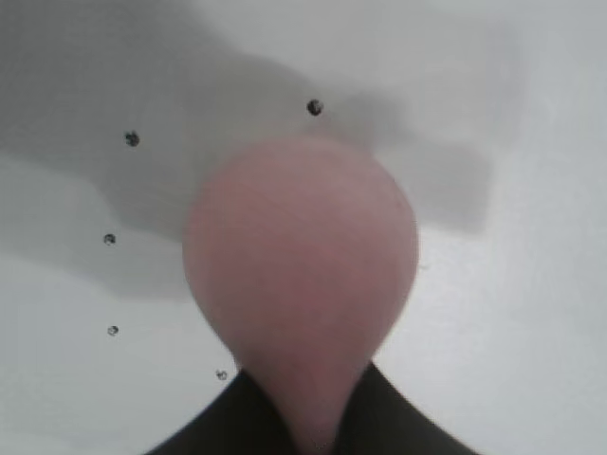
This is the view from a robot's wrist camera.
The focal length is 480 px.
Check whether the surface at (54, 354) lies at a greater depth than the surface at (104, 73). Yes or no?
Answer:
yes
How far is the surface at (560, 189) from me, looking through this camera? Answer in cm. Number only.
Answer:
13.7
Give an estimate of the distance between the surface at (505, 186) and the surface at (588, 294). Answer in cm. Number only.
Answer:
4.5
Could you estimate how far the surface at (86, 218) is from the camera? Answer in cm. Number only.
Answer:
13.2
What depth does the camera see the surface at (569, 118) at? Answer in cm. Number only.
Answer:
13.2
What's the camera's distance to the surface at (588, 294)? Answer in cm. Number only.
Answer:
14.8
